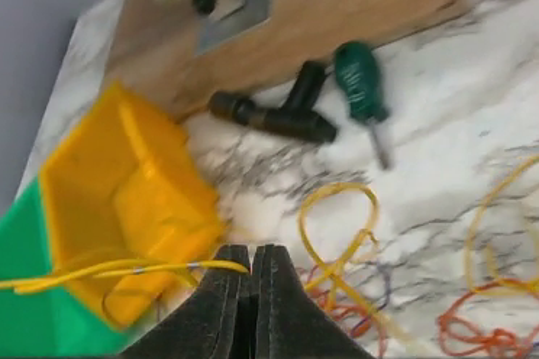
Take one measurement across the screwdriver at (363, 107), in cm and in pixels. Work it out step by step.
Real size ~ 2.4 cm
Endpoints: (349, 113), (382, 100)
Apparent size = sqrt((382 - 349)**2 + (113 - 100)**2) = 35 px
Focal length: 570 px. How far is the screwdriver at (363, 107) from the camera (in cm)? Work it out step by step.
Distance from the camera = focal length * real size / apparent size = 570 * 2.4 / 35 = 39.1 cm
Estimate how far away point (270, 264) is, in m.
0.125
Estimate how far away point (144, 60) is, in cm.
61.9
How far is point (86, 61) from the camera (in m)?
0.759
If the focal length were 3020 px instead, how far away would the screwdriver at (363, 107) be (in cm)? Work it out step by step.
Distance from the camera = focal length * real size / apparent size = 3020 * 2.4 / 35 = 207.1 cm
